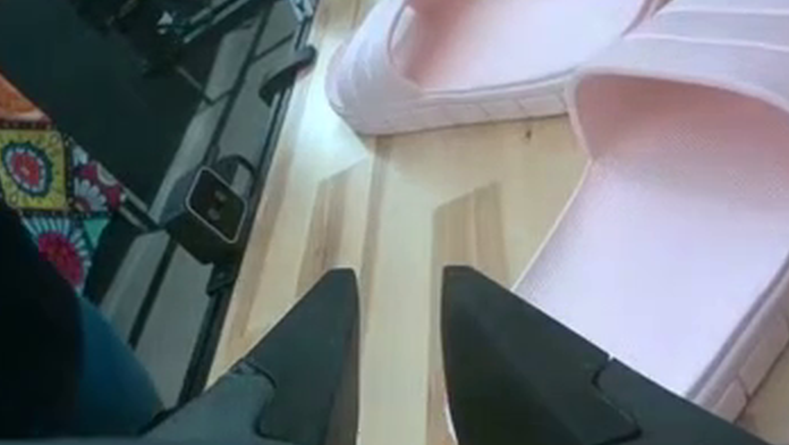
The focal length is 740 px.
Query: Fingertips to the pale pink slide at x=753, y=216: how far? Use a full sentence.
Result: Distance from the claw tips to the pale pink slide at x=753, y=216 is estimated at 17.2 centimetres.
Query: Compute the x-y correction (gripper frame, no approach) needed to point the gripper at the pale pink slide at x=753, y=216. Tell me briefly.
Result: Shift 12.2 centimetres to the right and 4.0 centimetres down.
